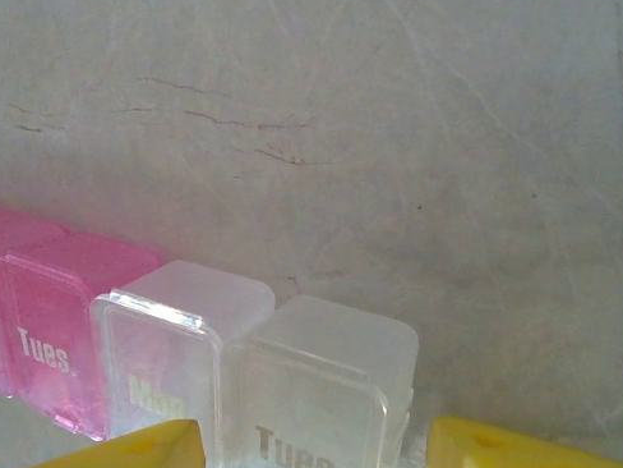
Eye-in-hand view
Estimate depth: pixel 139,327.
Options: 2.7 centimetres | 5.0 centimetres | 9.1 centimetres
9.1 centimetres
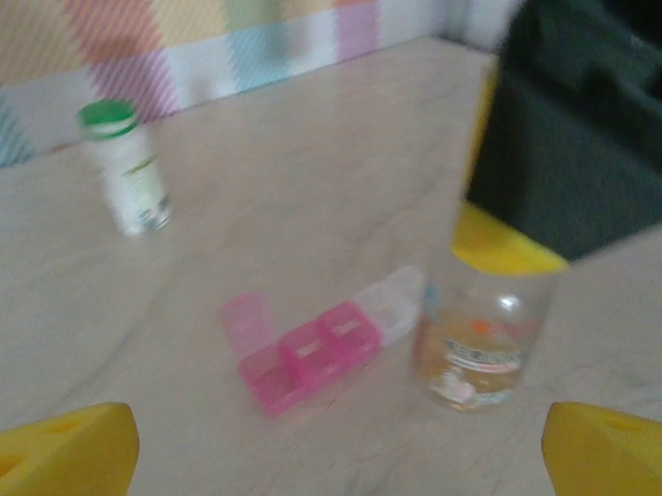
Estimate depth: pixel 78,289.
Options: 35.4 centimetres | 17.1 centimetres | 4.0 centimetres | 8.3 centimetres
35.4 centimetres
